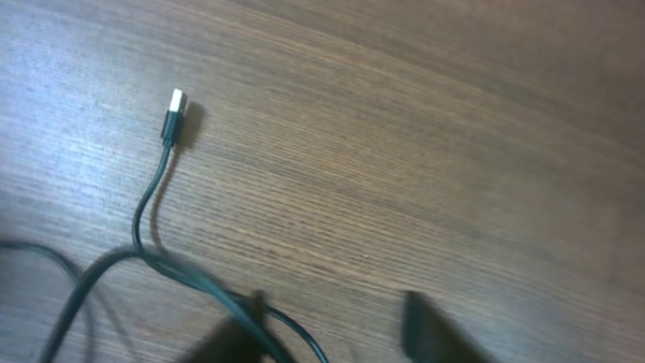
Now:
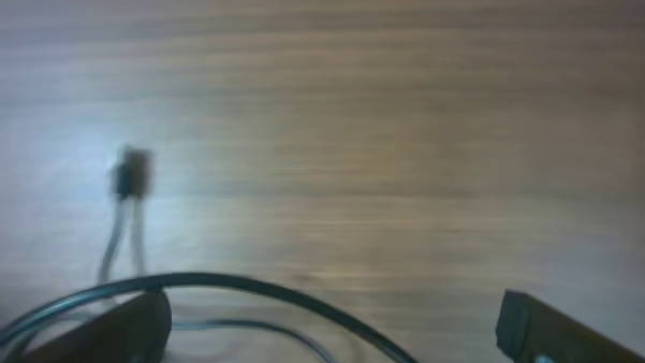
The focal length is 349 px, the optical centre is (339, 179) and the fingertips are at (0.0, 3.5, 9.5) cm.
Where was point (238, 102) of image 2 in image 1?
[302, 90]
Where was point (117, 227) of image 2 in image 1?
[160, 172]
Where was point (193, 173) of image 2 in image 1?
[241, 140]
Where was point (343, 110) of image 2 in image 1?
[398, 131]
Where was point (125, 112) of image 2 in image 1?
[191, 62]
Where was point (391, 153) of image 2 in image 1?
[427, 180]
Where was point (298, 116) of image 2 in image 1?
[354, 122]
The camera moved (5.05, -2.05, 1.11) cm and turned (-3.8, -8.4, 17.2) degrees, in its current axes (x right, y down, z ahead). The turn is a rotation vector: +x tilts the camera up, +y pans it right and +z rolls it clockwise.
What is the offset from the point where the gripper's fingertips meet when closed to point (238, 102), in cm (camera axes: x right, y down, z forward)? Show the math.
Same point in image 1: (302, 90)
Lens distortion: small
With the camera's turn undone = (302, 90) rotated by (3.8, 8.4, -17.2) degrees = (324, 74)
Parallax in x = 324 - 238 = 86 px
Pixels from centre = 324 - 339 = -15 px
Depth = (focal length × move right - pixels from centre × move ahead) / parallax = (349 × 5.05 - (-15) × 1.11) / 86 = (1762.45 - (-16.65)) / 86 = 1779.1 / 86 = 20.7 cm
Right of the camera = (x - centre x) × depth / focal length = (238 - 339) × 20.7 / 349 = -6.0 cm
Down from the camera = (y - centre y) × depth / focal length = (102 - 179) × 20.7 / 349 = -4.6 cm
From the fingertips = (right, down, depth) - fingertips = (-6.0, -4.6, 20.7) - (0.0, 3.5, 9.5) = (-6.0, -8.1, 11.2) cm
Between the fingers? no
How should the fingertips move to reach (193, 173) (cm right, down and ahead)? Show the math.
Same point in image 1: (241, 140)
Lens distortion: small
With the camera's turn undone = (241, 140) rotated by (3.8, 8.4, -17.2) degrees = (283, 141)
Parallax in x = 283 - 193 = 90 px
Pixels from centre = 283 - 339 = -56 px
Depth = (focal length × move right - pixels from centre × move ahead) / parallax = (349 × 5.05 - (-56) × 1.11) / 90 = (1762.45 - (-62.16)) / 90 = 1824.61 / 90 = 20.3 cm
Right of the camera = (x - centre x) × depth / focal length = (193 - 339) × 20.3 / 349 = -8.5 cm
Down from the camera = (y - centre y) × depth / focal length = (173 - 179) × 20.3 / 349 = -0.3 cm
From the fingertips = (right, down, depth) - fingertips = (-8.5, -0.3, 20.3) - (0.0, 3.5, 9.5) = (-8.5, -3.8, 10.8) cm
Between the fingers? no
